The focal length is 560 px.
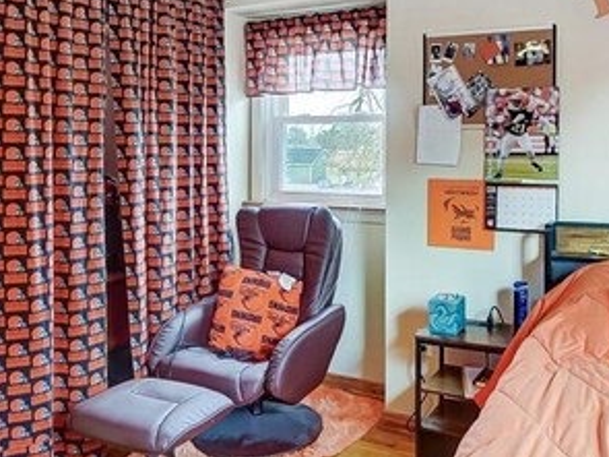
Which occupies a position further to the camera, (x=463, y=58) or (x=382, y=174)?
(x=382, y=174)

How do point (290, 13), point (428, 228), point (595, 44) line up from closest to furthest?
point (595, 44) → point (428, 228) → point (290, 13)

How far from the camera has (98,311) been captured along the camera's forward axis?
262 cm

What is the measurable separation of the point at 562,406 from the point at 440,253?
4.10 feet

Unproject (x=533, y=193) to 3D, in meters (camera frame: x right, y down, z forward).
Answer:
(1.03, -0.16, 2.40)

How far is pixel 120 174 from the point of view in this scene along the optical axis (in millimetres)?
2793

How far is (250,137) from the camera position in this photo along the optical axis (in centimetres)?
354

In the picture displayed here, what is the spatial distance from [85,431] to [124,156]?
1.17m

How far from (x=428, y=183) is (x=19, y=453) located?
1964 mm

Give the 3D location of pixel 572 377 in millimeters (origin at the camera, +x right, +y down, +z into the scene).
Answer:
(799, 435, 1636)

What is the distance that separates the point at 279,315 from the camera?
286cm

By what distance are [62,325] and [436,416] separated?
1585 millimetres

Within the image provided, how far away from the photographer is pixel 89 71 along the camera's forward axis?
2.52 meters

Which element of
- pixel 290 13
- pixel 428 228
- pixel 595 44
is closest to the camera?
pixel 595 44

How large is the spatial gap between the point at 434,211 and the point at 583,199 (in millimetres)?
690

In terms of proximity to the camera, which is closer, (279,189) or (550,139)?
(550,139)

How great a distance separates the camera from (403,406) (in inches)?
113

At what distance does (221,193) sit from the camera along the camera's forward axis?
3.24 metres

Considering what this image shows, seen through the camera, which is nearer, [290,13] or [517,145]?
[517,145]

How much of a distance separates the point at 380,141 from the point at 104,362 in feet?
5.60

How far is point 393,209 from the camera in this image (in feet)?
9.16

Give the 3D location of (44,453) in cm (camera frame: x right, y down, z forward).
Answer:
(-97, 84, 249)

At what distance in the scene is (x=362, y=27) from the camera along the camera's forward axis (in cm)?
295
